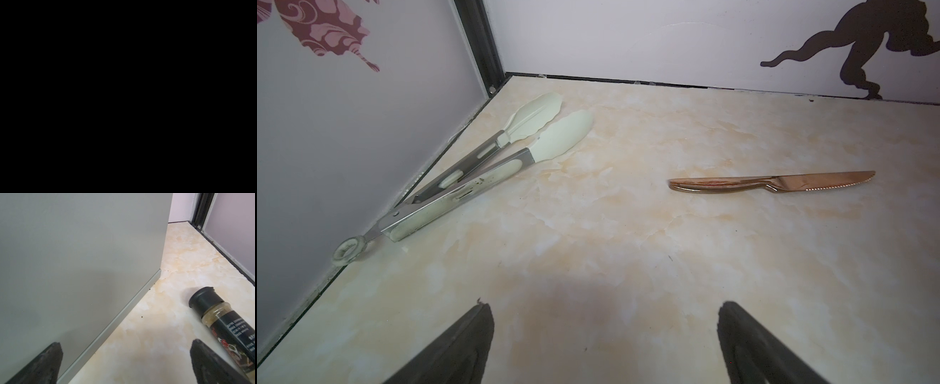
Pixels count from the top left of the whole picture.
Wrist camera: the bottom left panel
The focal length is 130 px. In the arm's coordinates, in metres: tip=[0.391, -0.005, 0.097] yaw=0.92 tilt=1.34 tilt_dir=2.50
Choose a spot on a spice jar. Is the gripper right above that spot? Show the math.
Spice jar: pixel (238, 337)
Going straight down, the gripper lands at: (128, 381)
Offset right in the picture ≈ 0.121 m
Offset up in the picture ≈ 0.027 m
Picture right, in the arm's axes = (cos(yaw), sin(yaw)) = (cos(0.92), sin(0.92)) = (0.606, 0.796)
Picture up, in the arm's axes = (-sin(yaw), cos(yaw)) = (-0.796, 0.606)
Move = offset right × picture right + offset up × picture up = 0.121 × (0.606, 0.796) + 0.027 × (-0.796, 0.606) = (0.052, 0.113) m
Goal = tip + move = (0.391, -0.005) + (0.052, 0.113) = (0.443, 0.108) m
Distance to move = √(0.052² + 0.113²) = 0.124 m
Lined up (within 0.02 m)? 0.124 ≥ 0.02, so no
